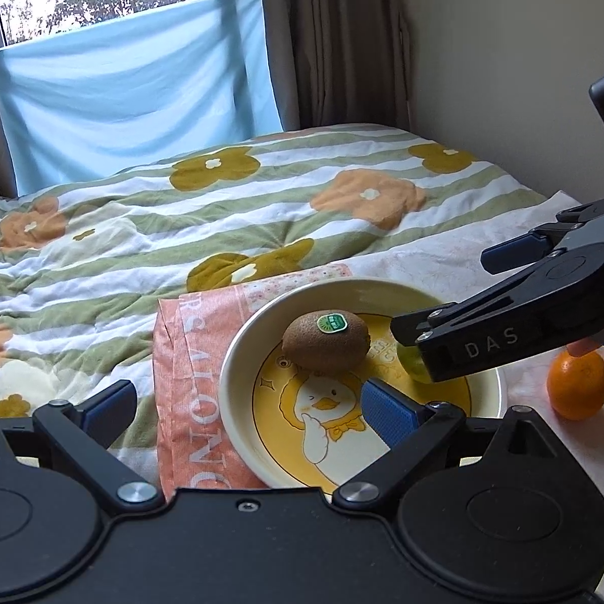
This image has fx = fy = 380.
Question: From this vantage point, how far off is the kiwi at (316,343)?
Answer: 25.7 cm

Question: What length does the kiwi at (316,343) have?
Answer: 6.3 cm

Question: Looking at the kiwi at (316,343), how wide is it?
Answer: 4.5 cm

Question: Which is nearer to the camera, would you say: the bowl or the pink printed cloth at (195,326)?
Answer: the bowl

